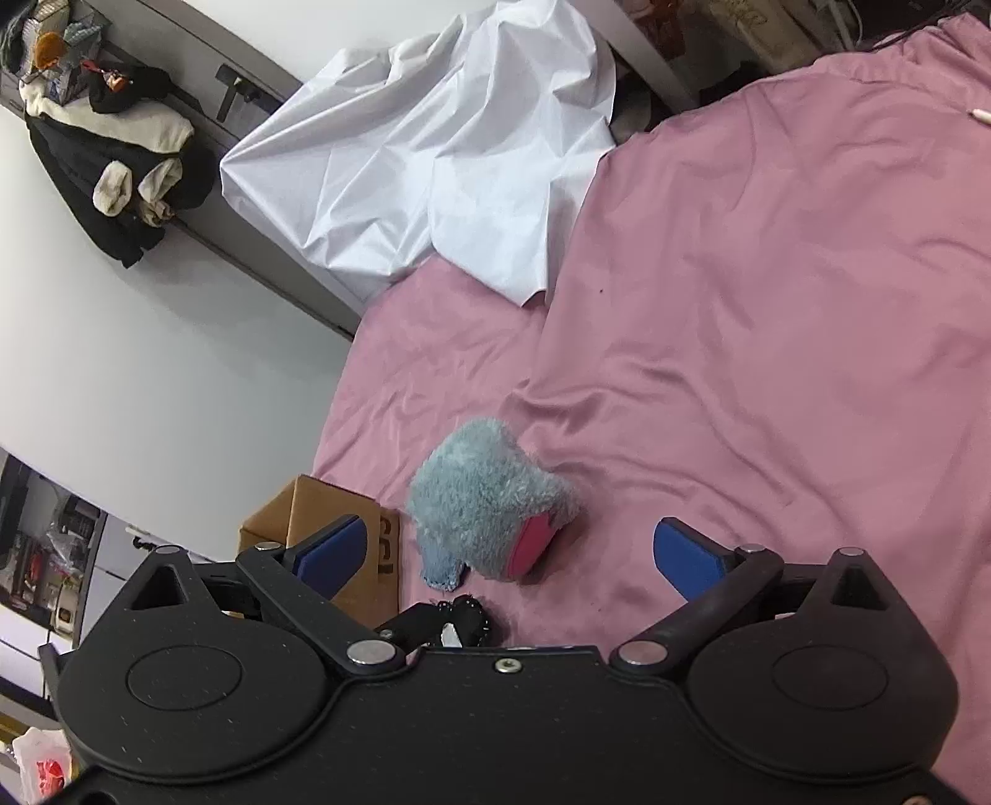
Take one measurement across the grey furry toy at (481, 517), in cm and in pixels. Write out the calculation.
Actual span ≈ 7.5 cm
Edge pixels: (423, 465), (533, 565)
Apparent span = √((533 − 423)² + (565 − 465)²) = 149 px
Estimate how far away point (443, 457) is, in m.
0.221
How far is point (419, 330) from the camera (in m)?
0.489
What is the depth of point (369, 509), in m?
0.344
